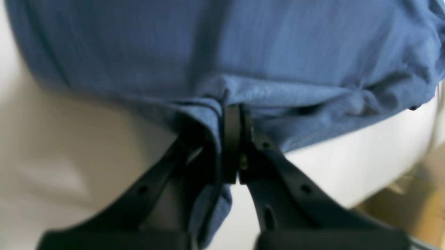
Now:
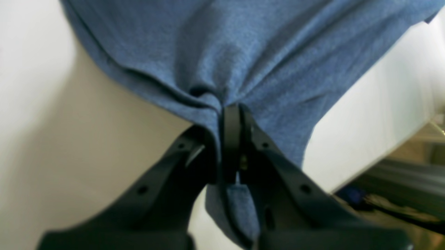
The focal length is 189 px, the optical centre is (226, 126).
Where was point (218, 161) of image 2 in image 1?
on the gripper
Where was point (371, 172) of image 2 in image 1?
hidden
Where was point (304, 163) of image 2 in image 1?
hidden
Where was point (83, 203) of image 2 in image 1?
out of view
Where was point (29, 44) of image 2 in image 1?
out of view
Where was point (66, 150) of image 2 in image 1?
out of view
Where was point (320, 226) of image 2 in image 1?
on the gripper
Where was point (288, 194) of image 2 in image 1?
on the gripper
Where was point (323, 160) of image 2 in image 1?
hidden
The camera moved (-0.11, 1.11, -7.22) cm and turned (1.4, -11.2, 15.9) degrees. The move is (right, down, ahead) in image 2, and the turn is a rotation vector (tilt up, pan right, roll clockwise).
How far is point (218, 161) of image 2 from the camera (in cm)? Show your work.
In image 1: it moves with the camera, so can't triangulate
Depth by eye ≈ 9.5 cm
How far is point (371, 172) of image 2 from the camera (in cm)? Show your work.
In image 1: hidden, so can't triangulate
Depth by eye ≈ 36.2 cm
